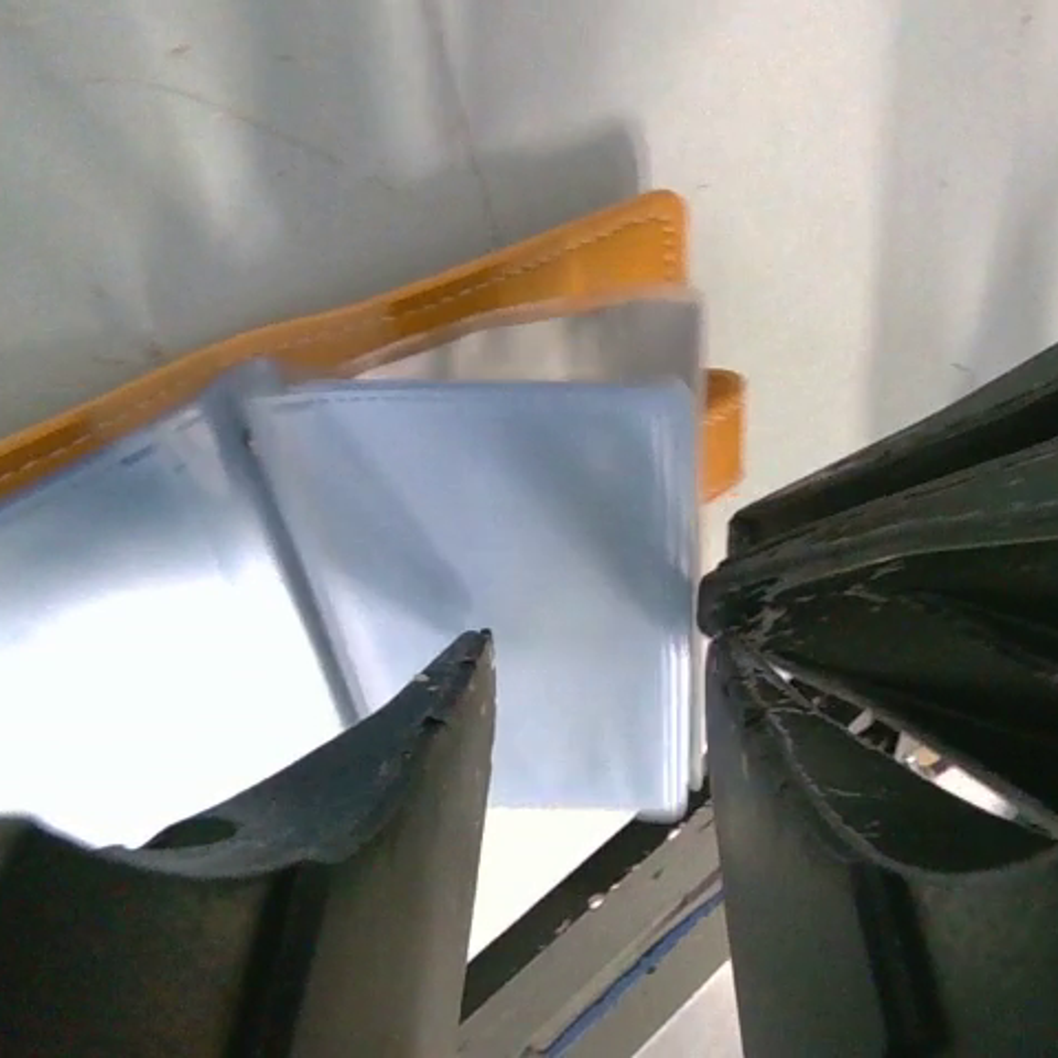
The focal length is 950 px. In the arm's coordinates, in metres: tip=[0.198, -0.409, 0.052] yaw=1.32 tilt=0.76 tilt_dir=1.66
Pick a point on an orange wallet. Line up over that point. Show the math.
Orange wallet: at (611, 254)
Where the gripper would land: (598, 651)
Error right in the picture ≈ 0.035 m
Error up in the picture ≈ 0.045 m
Picture right, in the arm's axes = (cos(yaw), sin(yaw)) = (cos(1.32), sin(1.32)) = (0.248, 0.969)
Picture up, in the arm's axes = (-sin(yaw), cos(yaw)) = (-0.969, 0.248)
Move = error right × picture right + error up × picture up = 0.035 × (0.248, 0.969) + 0.045 × (-0.969, 0.248) = (-0.035, 0.045) m
New position = tip + move = (0.198, -0.409) + (-0.035, 0.045) = (0.163, -0.364) m
Length of the move = √((-0.035)² + 0.045²) = 0.057 m
Already lined up (within 0.02 m)? 0.057 ≥ 0.02, so no
